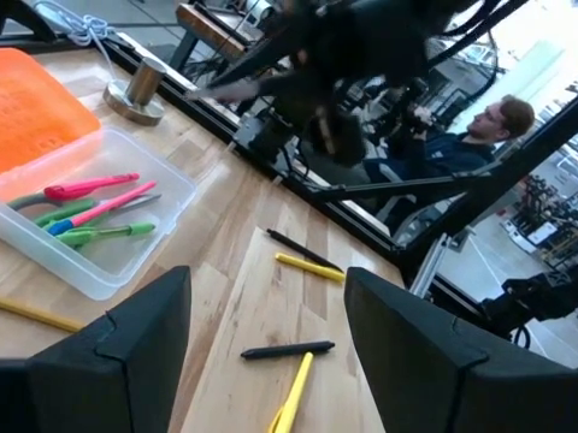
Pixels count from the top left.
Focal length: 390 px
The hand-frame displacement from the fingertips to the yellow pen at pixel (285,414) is thirty-one millimetres to the right, two hundred twenty millimetres down and one hundred sixty-four millimetres forward.
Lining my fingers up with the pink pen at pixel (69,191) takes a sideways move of one hundred seventy-one millimetres to the left.
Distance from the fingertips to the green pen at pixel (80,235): two hundred seventy-four millimetres.
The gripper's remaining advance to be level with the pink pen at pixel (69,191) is two hundred fifty-six millimetres.
